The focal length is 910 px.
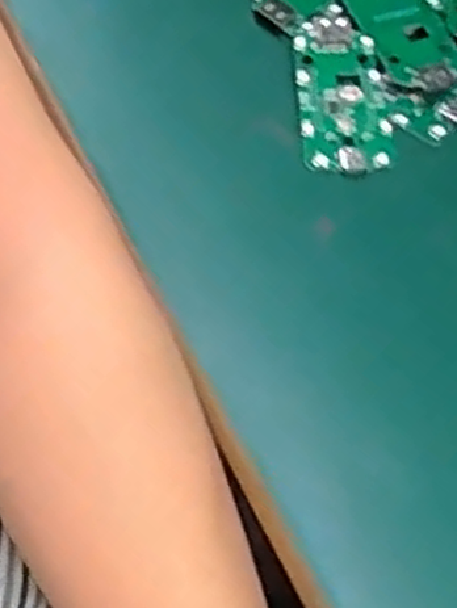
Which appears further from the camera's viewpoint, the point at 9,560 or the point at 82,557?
the point at 9,560

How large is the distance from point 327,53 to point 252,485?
16.3cm

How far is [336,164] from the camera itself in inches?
12.46

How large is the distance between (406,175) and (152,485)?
14.4 centimetres

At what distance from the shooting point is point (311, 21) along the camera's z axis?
1.137 ft

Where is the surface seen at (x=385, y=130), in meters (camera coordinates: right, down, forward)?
(0.055, -0.062, 0.326)

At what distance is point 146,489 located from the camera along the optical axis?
251mm

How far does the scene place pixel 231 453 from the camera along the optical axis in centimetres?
26.8

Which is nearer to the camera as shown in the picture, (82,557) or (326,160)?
(82,557)

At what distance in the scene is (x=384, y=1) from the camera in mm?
354

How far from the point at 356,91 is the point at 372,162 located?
0.094 ft

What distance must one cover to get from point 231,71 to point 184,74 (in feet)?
0.062

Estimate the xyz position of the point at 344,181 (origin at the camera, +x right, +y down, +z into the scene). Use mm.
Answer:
(40, -42, 316)

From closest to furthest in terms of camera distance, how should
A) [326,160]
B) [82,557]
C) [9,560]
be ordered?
[82,557], [326,160], [9,560]

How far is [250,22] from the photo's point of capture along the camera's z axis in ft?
1.156

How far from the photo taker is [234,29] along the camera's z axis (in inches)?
13.88

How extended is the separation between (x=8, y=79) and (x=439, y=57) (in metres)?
0.172

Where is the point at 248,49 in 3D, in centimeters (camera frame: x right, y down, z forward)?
(0.7, -9.7, 34.4)

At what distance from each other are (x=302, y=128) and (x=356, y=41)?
4.4 cm

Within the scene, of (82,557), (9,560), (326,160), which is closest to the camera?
(82,557)

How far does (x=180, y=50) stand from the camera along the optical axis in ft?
1.148

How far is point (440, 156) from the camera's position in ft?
1.070

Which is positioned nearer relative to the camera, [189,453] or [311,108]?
[189,453]
